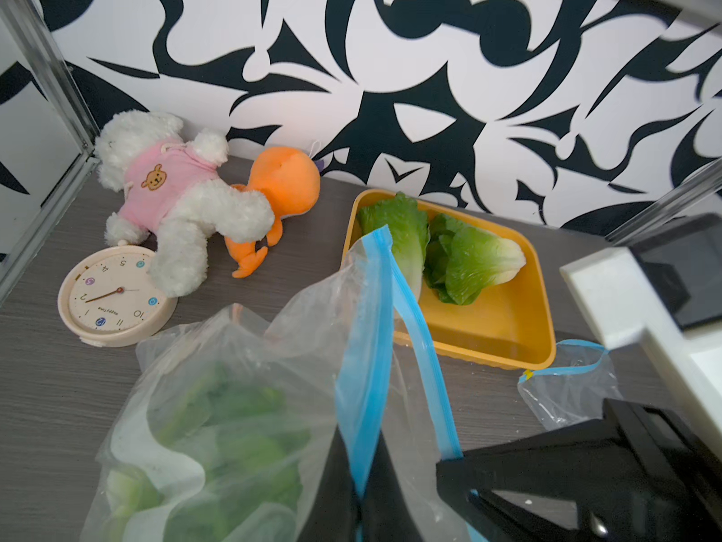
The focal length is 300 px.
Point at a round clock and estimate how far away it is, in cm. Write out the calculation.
Pixel: (114, 307)
Edges: (93, 253), (134, 343)
Size in the image = sqrt((134 - 93)**2 + (343 - 253)**2) = 99 px
True size ~ 12.8 cm
Depth = focal length * true size / size in the image = 300 * 12.8 / 99 = 38.8 cm
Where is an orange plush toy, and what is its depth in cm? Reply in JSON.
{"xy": [285, 174], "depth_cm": 46.1}
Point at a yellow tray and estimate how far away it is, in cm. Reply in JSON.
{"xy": [499, 332], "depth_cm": 53.3}
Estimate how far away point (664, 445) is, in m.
0.114
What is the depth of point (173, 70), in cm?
47.1
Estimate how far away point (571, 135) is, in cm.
56.0
